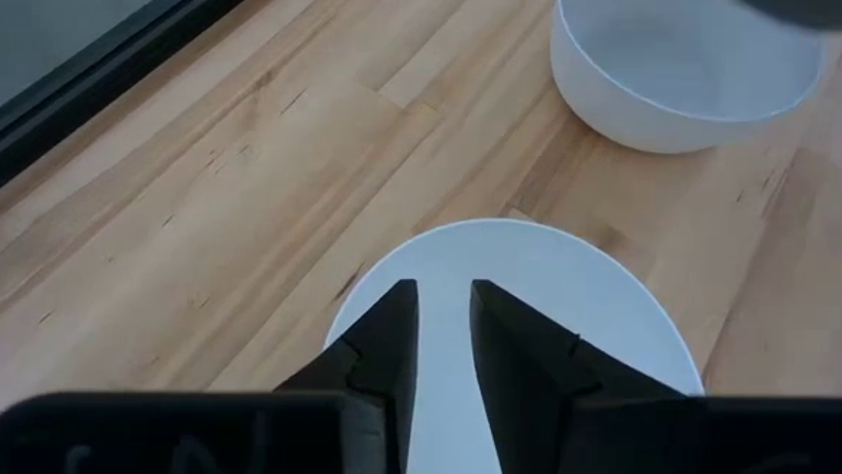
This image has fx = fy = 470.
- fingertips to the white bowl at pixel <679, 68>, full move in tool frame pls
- right 186 millimeters, up 47 millimeters, forward 255 millimeters
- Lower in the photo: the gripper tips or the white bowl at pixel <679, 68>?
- the gripper tips
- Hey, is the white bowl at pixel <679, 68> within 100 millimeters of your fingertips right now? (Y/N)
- N
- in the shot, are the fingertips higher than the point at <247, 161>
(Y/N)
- N
